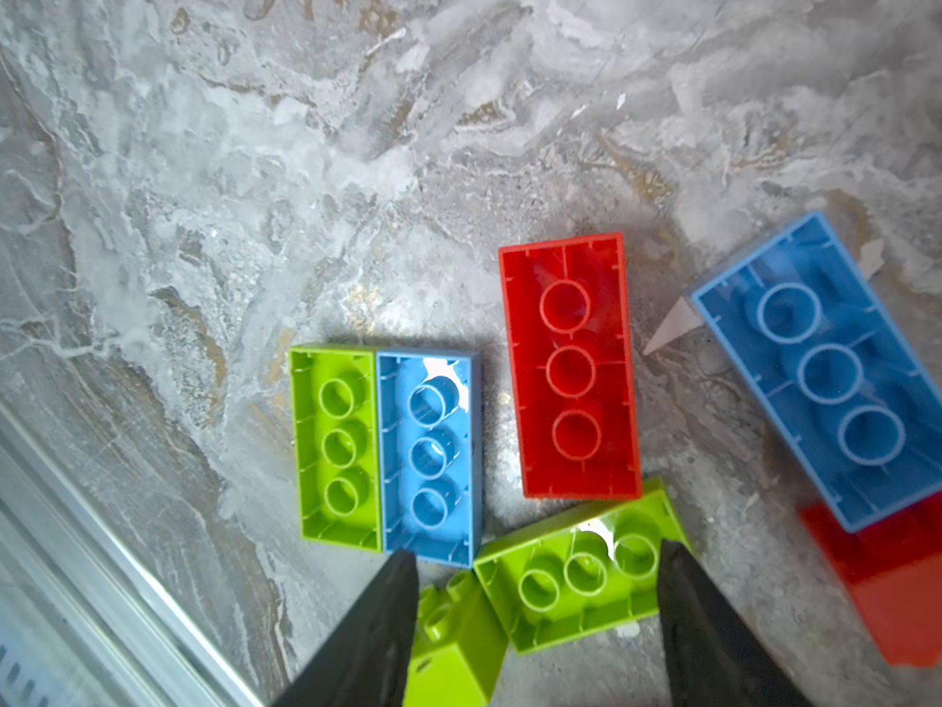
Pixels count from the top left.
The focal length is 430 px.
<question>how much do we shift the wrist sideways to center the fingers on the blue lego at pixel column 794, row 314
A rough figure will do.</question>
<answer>6 centimetres right</answer>
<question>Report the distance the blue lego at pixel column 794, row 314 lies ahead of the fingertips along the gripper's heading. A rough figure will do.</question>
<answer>3 centimetres</answer>
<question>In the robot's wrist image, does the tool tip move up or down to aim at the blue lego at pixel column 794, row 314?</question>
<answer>up</answer>
